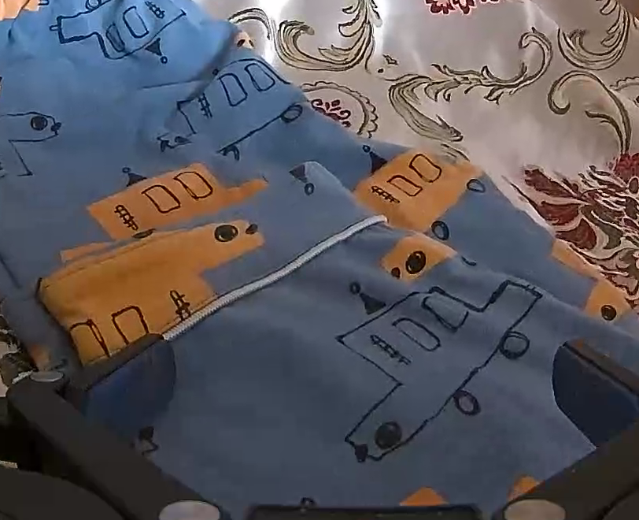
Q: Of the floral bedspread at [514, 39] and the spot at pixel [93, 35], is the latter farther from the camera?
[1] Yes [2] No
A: [2]
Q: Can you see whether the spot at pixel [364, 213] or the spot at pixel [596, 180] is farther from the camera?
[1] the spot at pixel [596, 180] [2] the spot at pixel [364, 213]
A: [1]
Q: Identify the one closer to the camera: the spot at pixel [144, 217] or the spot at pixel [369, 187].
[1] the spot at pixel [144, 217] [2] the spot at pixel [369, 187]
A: [1]
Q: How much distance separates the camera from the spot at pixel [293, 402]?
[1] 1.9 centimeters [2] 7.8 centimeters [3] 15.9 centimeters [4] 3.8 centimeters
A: [3]
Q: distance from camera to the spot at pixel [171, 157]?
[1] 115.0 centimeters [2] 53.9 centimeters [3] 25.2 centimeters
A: [3]
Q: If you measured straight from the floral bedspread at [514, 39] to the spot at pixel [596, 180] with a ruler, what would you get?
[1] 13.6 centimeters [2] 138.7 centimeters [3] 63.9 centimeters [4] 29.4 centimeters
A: [1]
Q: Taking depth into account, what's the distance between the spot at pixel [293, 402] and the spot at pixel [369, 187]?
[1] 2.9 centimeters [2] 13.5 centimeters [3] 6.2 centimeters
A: [2]
